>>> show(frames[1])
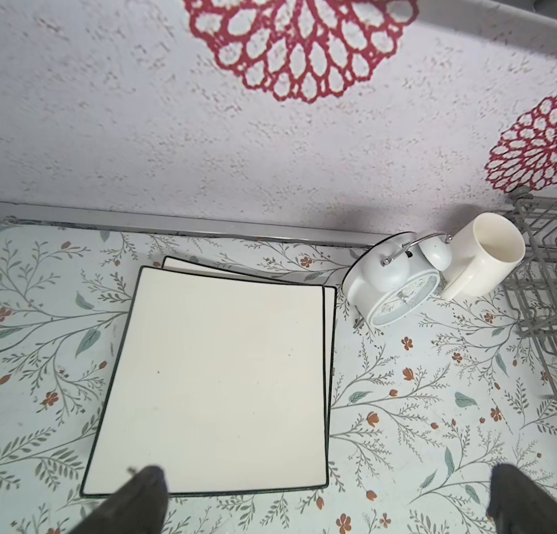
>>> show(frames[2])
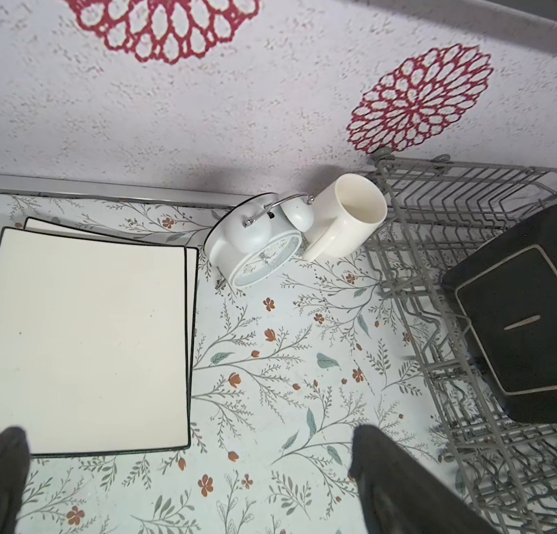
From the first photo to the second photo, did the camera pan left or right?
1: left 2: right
2
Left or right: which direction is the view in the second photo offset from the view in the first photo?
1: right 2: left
1
